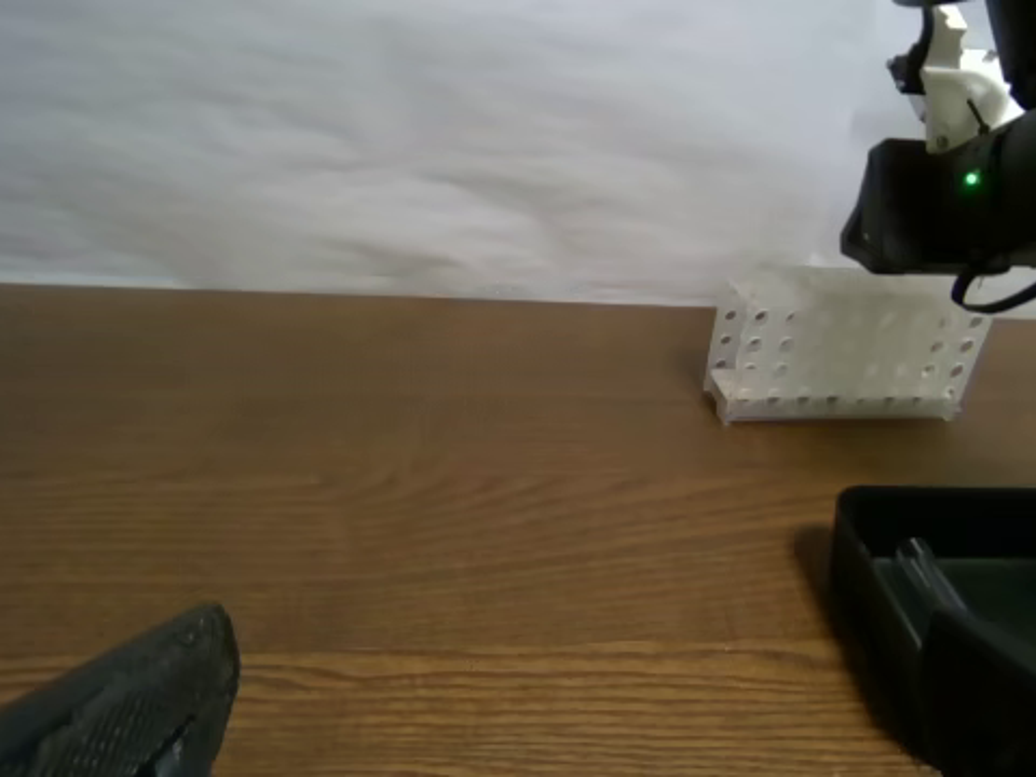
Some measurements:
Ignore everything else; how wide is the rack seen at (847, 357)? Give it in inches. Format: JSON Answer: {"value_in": 4.1}
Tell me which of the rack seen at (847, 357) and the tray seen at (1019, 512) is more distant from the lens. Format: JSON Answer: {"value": "rack"}
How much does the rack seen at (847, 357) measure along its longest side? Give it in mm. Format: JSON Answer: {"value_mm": 186}
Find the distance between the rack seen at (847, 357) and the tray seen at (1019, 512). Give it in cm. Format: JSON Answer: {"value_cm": 14.5}
